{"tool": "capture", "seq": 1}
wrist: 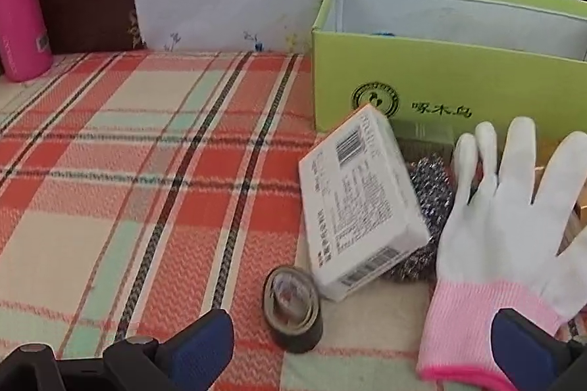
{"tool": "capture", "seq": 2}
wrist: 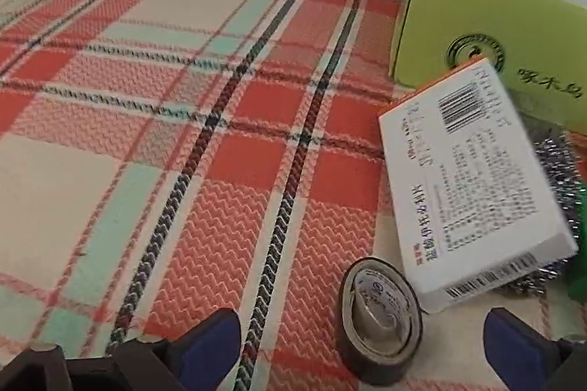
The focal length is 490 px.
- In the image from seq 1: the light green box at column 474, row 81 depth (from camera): 34.0 centimetres
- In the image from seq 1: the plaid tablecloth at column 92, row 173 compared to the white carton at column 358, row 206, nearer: The white carton
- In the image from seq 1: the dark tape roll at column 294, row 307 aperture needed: 3.0 centimetres
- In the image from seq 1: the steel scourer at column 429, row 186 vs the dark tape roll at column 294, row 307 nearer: The dark tape roll
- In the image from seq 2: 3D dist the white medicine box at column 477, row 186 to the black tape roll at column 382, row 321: 6.6 centimetres
